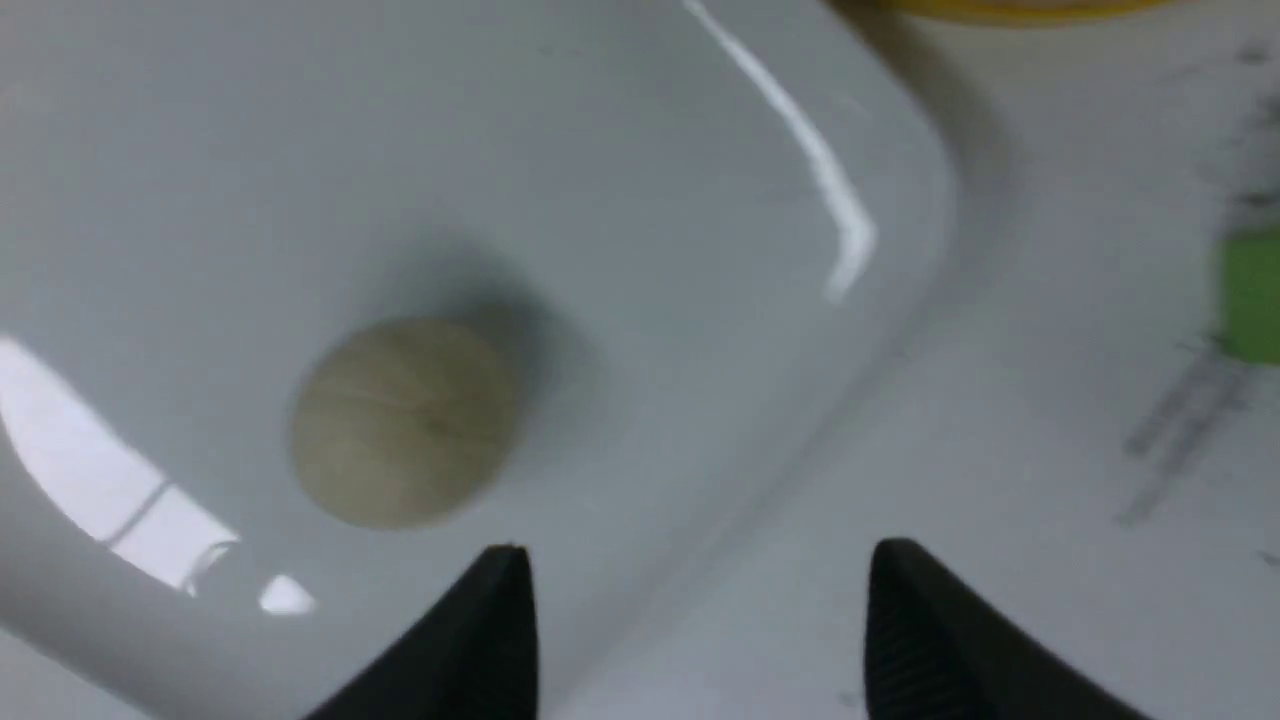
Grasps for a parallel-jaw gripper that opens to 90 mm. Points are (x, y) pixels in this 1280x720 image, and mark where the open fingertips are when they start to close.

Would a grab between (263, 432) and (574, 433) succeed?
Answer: Yes

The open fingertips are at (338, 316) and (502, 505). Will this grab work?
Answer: Yes

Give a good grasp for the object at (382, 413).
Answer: [[334, 298], [494, 529]]

